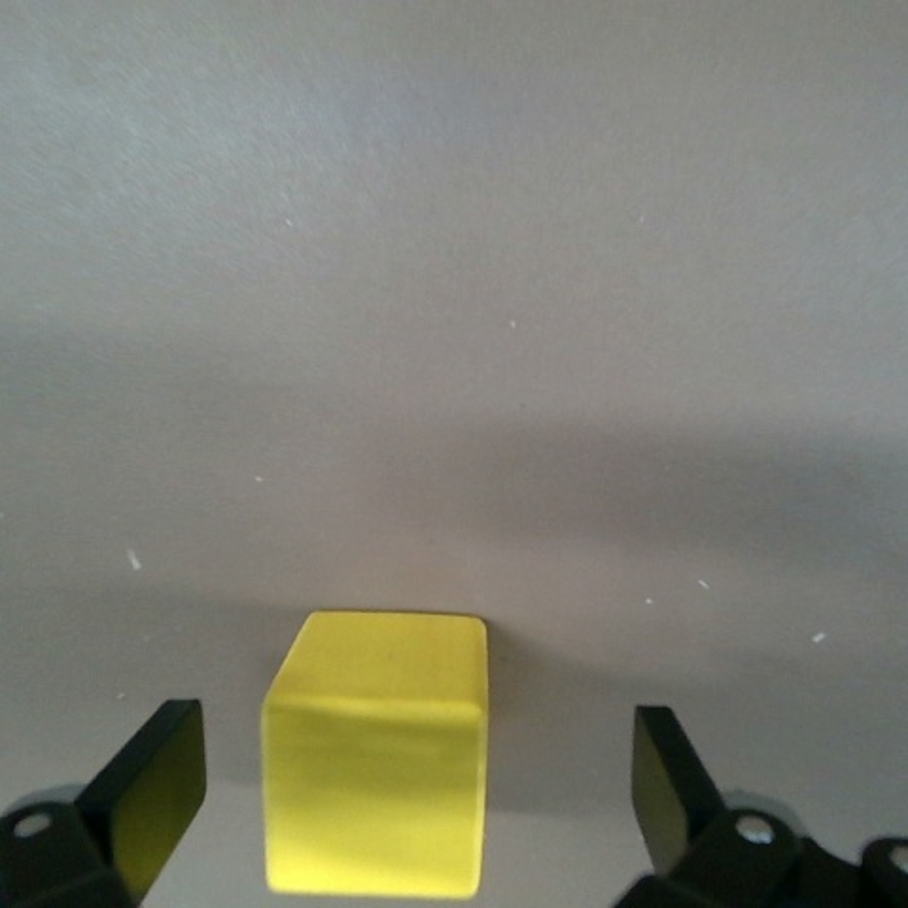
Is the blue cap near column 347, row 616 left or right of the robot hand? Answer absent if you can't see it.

absent

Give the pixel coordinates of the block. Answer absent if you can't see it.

column 373, row 776

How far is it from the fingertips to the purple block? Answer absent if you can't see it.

absent

